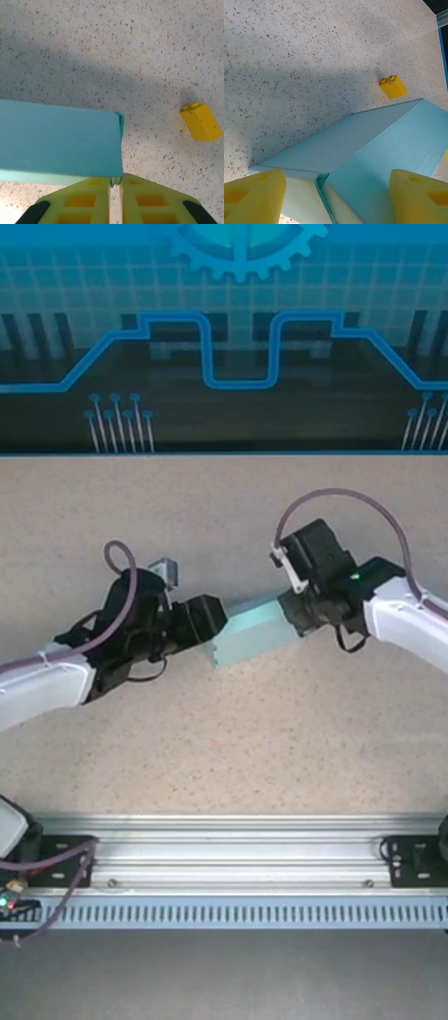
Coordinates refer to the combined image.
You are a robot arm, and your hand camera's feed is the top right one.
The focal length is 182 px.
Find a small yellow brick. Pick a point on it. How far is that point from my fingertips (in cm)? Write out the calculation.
Where the fingertips would meet: pixel (337, 178), depth ≈ 9.3 cm
Small yellow brick: pixel (393, 87), depth ≈ 31.0 cm
Forward = object depth − fingertip depth = 31.0 − 9.3 = 21.7 cm
Right of the fingertips ≈ 10.0 cm
Down from the fingertips ≈ -7.7 cm
Distance = √(forward² + right² + down²) = √(21.7² + 10.0² + (-7.7)²) = 25.1 cm
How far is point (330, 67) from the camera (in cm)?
24.6
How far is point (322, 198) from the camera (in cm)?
9.3
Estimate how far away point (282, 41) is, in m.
0.202
